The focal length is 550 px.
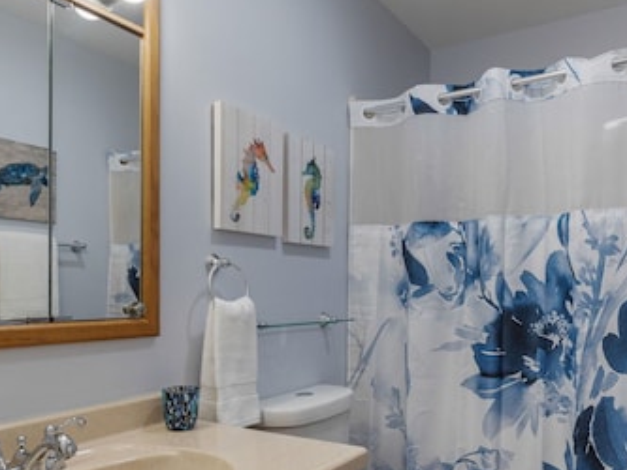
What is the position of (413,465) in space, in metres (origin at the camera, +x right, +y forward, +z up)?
(0.39, 2.03, -0.90)

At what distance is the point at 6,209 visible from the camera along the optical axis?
1153 mm

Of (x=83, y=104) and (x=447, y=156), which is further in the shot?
(x=447, y=156)

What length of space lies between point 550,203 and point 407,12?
121 centimetres

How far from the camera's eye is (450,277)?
205cm

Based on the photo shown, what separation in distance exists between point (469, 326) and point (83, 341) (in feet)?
4.36

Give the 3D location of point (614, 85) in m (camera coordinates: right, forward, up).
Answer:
(0.99, 1.81, 0.49)

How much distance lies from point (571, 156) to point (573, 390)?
792mm

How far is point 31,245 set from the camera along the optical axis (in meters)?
1.18

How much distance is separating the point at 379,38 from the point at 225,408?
5.88 feet

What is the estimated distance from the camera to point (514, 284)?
1.91 metres

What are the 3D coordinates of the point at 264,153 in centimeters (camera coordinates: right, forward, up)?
(-15, 178, 25)

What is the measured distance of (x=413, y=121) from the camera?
220cm

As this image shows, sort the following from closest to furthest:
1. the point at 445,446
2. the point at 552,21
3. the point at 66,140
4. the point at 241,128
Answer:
the point at 66,140 < the point at 241,128 < the point at 445,446 < the point at 552,21

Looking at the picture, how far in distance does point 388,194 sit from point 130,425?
1329 mm

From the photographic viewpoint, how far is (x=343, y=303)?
2196 mm

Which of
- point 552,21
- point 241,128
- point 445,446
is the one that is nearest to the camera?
point 241,128

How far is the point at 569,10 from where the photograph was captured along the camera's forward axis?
2533 millimetres

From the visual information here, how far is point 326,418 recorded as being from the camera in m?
1.69

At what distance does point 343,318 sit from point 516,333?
66cm

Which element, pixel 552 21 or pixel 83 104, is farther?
pixel 552 21

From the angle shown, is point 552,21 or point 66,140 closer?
point 66,140

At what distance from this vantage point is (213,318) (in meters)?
1.44
